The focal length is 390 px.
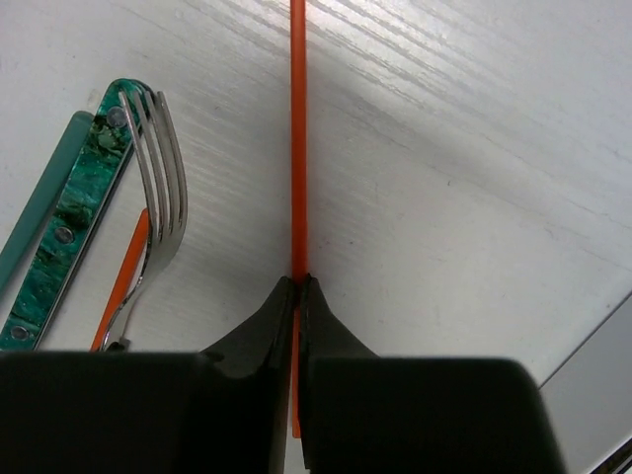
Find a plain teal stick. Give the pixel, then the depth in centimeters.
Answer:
(39, 202), 12.9 centimeters

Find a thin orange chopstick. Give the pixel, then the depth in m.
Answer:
(297,148), 0.128 m

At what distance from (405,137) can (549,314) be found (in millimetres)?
96

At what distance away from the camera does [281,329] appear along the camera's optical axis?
9.4 centimetres

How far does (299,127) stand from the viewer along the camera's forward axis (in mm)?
125

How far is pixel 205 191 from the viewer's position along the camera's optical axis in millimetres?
133

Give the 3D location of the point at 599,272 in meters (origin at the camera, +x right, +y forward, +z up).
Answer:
(0.110, 0.148, -0.011)

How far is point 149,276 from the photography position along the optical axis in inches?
5.62

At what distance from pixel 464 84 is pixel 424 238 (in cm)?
5.3

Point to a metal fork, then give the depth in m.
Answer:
(158, 128), 0.122 m

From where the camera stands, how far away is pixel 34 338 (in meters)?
0.145

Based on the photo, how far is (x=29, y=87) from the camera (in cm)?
11.9

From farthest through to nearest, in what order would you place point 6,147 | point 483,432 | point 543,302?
point 543,302, point 6,147, point 483,432

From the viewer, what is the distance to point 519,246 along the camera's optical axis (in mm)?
143

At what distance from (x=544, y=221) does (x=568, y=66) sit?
5.2cm

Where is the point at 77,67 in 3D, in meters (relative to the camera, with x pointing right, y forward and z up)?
(-0.073, 0.117, 0.054)

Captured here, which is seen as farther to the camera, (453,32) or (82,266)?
(82,266)

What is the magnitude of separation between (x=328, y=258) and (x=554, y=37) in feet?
0.328

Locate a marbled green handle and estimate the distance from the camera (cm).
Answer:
(64, 237), 13.0 cm

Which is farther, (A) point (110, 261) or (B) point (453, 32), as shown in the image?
(A) point (110, 261)

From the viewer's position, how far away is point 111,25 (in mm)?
112
